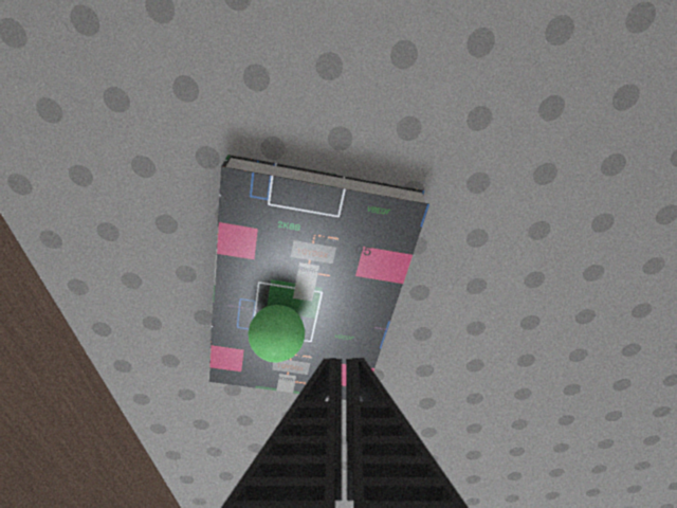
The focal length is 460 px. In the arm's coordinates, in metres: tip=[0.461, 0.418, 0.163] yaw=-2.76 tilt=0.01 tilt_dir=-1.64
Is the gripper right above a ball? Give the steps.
Ball: at (276, 333)
Where the gripper would land: (341, 131)
Gap right in the image ~ -0.047 m
Gap up in the image ~ -0.127 m
Image right, in the arm's axes = (cos(yaw), sin(yaw)) = (cos(-2.76), sin(-2.76)) = (-0.928, -0.372)
Image up, in the arm's axes = (-sin(yaw), cos(yaw)) = (0.372, -0.928)
Move = gap right * image right + gap up * image up = -0.047 * (-0.928, -0.372) + (-0.127) * (0.372, -0.928) = (-0.004, 0.135) m
Goal = tip + move = (0.461, 0.418) + (-0.004, 0.135) = (0.457, 0.553) m
Distance to move = sqrt((-0.004)**2 + 0.135**2) = 0.135 m
Lined up (within 0.02 m)? 0.135 >= 0.02, so no
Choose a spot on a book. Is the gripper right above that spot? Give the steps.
Book: at (307, 266)
Where the gripper would land: (341, 131)
Gap right in the image ~ -0.026 m
Gap up in the image ~ -0.093 m
Image right, in the arm's axes = (cos(yaw), sin(yaw)) = (cos(-2.76), sin(-2.76)) = (-0.928, -0.372)
Image up, in the arm's axes = (-sin(yaw), cos(yaw)) = (0.372, -0.928)
Move = gap right * image right + gap up * image up = -0.026 * (-0.928, -0.372) + (-0.093) * (0.372, -0.928) = (-0.010, 0.096) m
Goal = tip + move = (0.461, 0.418) + (-0.010, 0.096) = (0.451, 0.514) m
Distance to move = sqrt((-0.010)**2 + 0.096**2) = 0.097 m
Lined up (within 0.02 m)? 0.097 >= 0.02, so no
